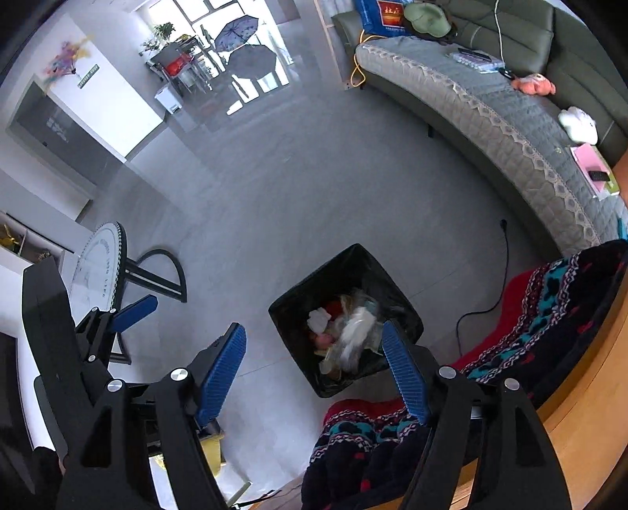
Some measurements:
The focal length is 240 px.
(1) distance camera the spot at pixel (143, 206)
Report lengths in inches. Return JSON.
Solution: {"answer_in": 61.6}
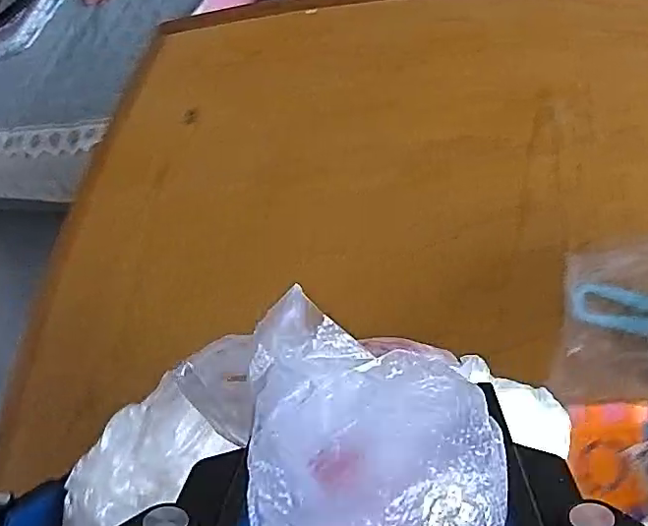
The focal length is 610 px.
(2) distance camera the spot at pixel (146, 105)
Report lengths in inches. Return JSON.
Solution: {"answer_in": 14.9}
